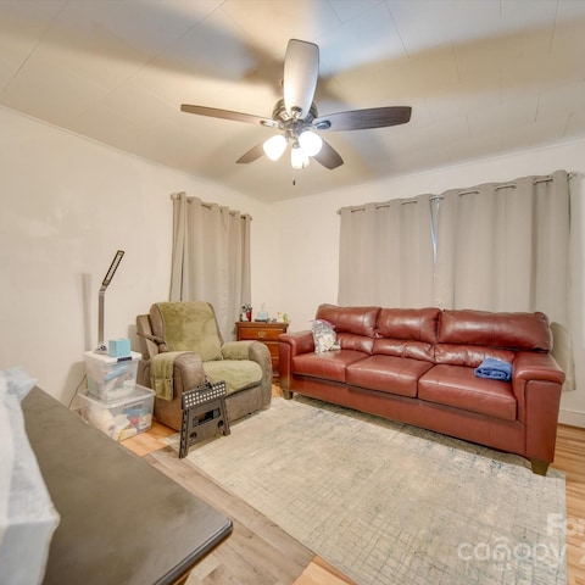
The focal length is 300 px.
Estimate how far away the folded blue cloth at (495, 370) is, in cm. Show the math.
Edge pixels: (474, 369), (512, 376)
Actual size ≈ 29.0 cm
Size in pixels = √((512 − 474)² + (376 − 369)²) = 39 px
Depth = focal length × actual size ÷ size in pixels = 300 × 29.0 ÷ 39 = 223.1 cm
